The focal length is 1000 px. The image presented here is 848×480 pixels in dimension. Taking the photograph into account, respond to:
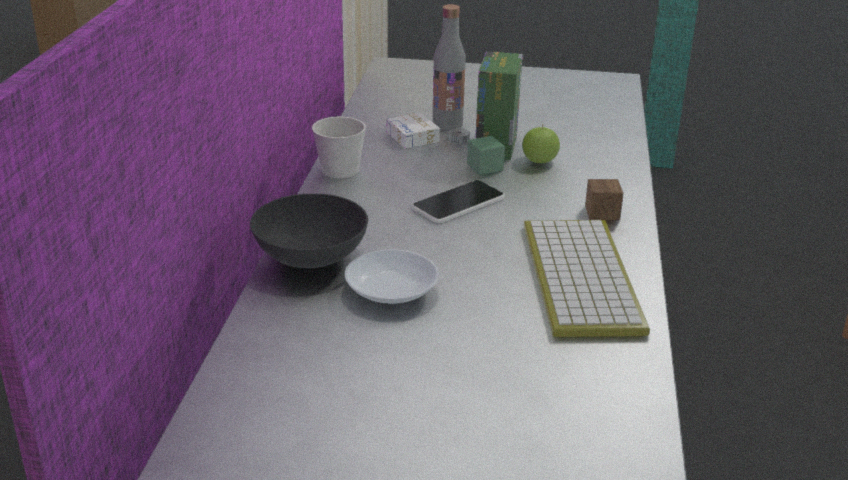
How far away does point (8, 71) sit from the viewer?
4.071 m

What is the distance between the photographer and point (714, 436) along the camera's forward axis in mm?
2208

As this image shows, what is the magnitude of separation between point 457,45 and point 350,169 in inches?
12.87

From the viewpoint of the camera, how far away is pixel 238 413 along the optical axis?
1191 mm

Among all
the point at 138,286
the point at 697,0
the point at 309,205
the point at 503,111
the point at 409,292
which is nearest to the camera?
the point at 138,286

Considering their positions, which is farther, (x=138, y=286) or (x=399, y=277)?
(x=399, y=277)

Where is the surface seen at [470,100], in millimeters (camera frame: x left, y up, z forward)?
(-95, 286, 2057)

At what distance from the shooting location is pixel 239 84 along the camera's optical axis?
1560 millimetres

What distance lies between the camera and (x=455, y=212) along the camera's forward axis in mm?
1619

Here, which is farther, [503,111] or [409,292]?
[503,111]

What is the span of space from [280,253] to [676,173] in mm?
2207

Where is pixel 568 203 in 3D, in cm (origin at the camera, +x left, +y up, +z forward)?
(-24.0, 6.1, 167.0)

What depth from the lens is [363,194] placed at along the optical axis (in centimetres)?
168.6

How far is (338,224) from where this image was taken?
155.1 cm

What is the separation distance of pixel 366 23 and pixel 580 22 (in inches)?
79.73

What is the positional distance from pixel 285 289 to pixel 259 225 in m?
0.131

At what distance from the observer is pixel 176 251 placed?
1.353 meters

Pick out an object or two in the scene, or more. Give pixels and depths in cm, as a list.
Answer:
- keyboard (583, 280): 143.0 cm
- block (485, 155): 174.2 cm
